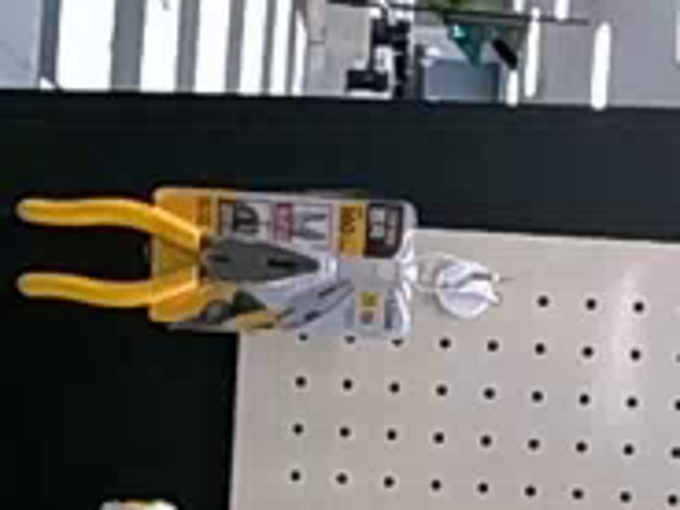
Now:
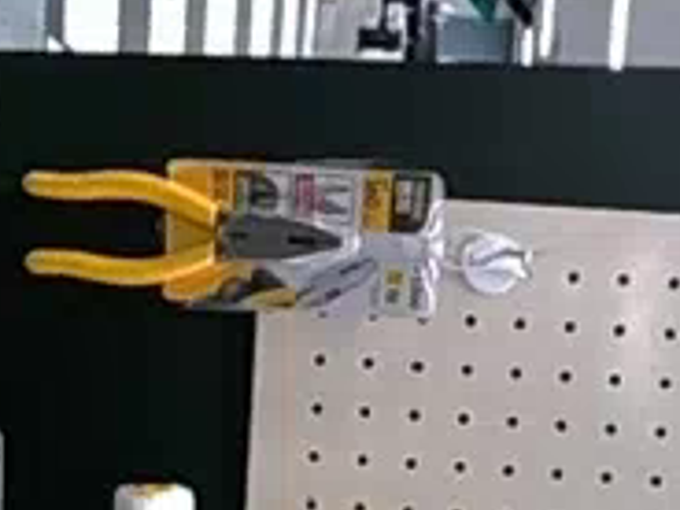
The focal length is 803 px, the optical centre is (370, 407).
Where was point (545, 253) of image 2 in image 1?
[514, 278]
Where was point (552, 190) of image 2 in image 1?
[522, 219]
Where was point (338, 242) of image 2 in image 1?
[316, 265]
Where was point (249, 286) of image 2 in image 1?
[231, 308]
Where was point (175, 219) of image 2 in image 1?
[161, 244]
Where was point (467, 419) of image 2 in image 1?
[442, 438]
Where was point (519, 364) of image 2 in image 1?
[492, 384]
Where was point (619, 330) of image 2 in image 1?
[587, 352]
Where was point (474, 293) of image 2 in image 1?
[448, 316]
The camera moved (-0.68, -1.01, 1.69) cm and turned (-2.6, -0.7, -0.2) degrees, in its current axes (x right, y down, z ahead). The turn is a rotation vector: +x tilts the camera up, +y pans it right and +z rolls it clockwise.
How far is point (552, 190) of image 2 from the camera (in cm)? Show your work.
Match in image 1: (522, 219)
Lens distortion: small
Without the rotation = (522, 219) rotated by (2.6, 0.7, 0.2) degrees = (535, 180)
Shift in x = 535 - 552 = -17 px
Pixels from centre = 535 - 370 = 165 px
Depth = (focal length * move right - pixels from centre * move ahead) / shift = (803 * (-0.68) - 165 * 1.69) / (-17) = (-546.04 - 278.85) / (-17) = -824.89 / (-17) = 48.5 cm
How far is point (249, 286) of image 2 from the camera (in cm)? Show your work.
Match in image 1: (231, 308)
Lens distortion: small
Without the rotation = (231, 308) rotated by (2.6, 0.7, 0.2) degrees = (241, 271)
Shift in y = 271 - 286 = -15 px
Pixels from centre = 271 - 407 = -136 px
Depth = (focal length * move down - pixels from centre * move ahead) / shift = (803 * (-1.01) - (-136) * 1.69) / (-15) = (-811.03 - (-229.84)) / (-15) = -581.19 / (-15) = 38.7 cm
